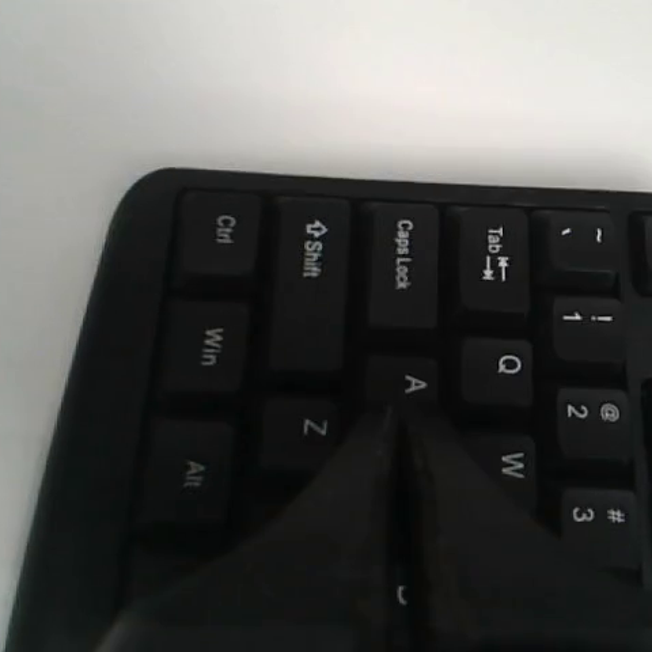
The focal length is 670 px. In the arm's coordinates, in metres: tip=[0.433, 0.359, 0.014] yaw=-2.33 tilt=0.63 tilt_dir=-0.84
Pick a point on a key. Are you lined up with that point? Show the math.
Key: at (417, 385)
Where the gripper would land if it went straight down: (389, 485)
Gap right in the picture ≈ 0.003 m
Gap up in the picture ≈ 0.019 m
Picture right, in the arm's axes = (cos(yaw), sin(yaw)) = (cos(-2.33), sin(-2.33)) = (-0.688, -0.725)
Picture up, in the arm's axes = (-sin(yaw), cos(yaw)) = (0.725, -0.688)
Move = gap right × picture right + gap up × picture up = 0.003 × (-0.688, -0.725) + 0.019 × (0.725, -0.688) = (0.012, -0.015) m
Target = tip + move = (0.433, 0.359) + (0.012, -0.015) = (0.445, 0.344) m
Distance to move = √(0.012² + (-0.015)²) = 0.019 m
Lined up (within 0.02 m)? 0.019 < 0.02, so yes
